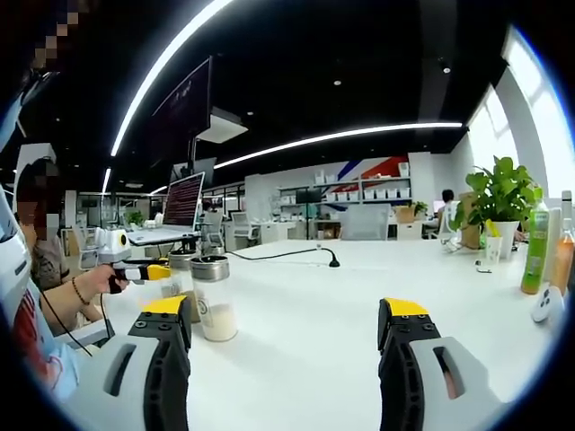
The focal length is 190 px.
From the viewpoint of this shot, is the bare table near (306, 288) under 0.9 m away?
yes

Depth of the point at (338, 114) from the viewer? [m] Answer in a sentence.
From where the picture was taken, the point at (338, 114) is about 3.06 m away.

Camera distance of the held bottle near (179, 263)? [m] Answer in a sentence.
The scene depth at the held bottle near (179, 263) is 0.26 m.

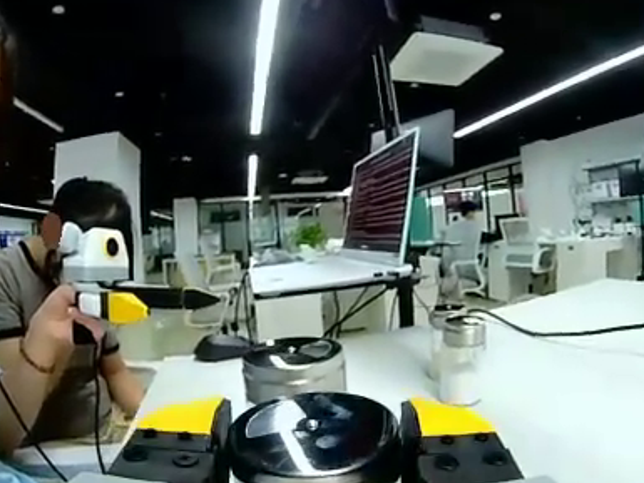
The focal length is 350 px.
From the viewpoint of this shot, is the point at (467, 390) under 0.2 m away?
no

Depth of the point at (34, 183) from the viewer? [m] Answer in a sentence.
From where the picture was taken, the point at (34, 183) is about 3.82 m away.

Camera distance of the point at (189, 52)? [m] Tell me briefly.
The scene depth at the point at (189, 52) is 2.70 m.

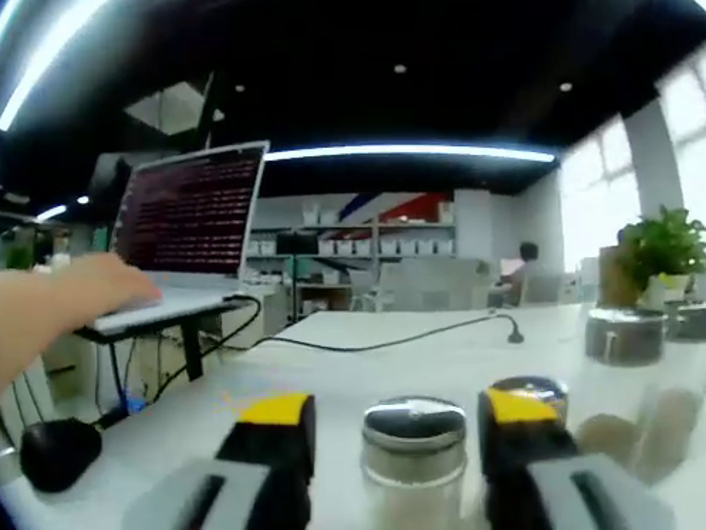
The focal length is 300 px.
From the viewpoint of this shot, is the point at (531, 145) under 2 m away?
no

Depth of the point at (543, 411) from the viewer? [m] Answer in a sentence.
From where the picture was taken, the point at (543, 411) is about 0.07 m away.

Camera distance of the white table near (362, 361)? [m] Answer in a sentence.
The scene depth at the white table near (362, 361) is 0.49 m.

